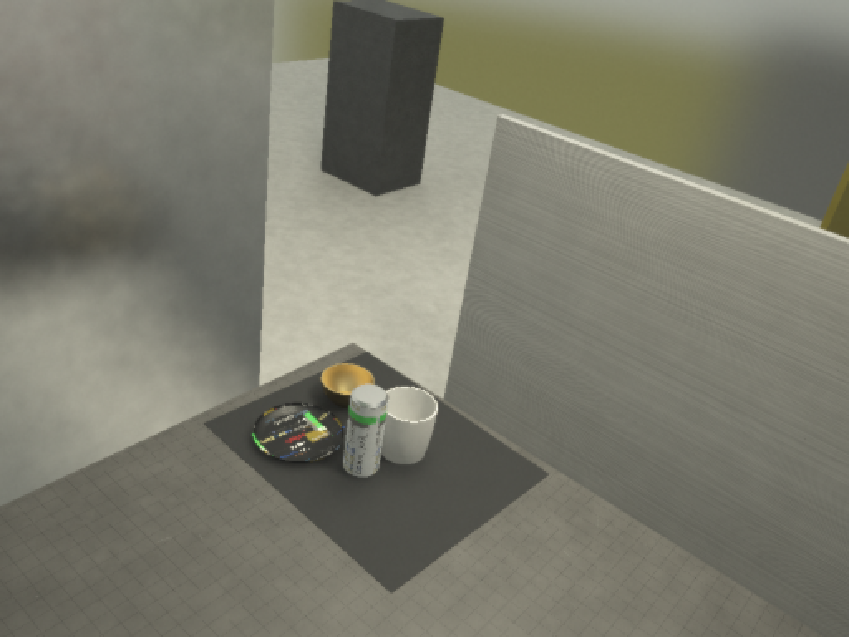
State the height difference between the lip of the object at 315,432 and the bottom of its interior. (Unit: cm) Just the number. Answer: 1
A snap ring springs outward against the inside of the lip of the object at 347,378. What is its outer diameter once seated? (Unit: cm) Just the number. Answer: 8
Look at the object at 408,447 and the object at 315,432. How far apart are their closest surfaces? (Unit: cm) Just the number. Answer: 3
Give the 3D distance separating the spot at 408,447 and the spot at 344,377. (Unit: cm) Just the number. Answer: 21
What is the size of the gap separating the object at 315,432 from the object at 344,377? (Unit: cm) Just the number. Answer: 2
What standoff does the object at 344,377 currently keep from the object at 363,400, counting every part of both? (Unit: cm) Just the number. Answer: 9
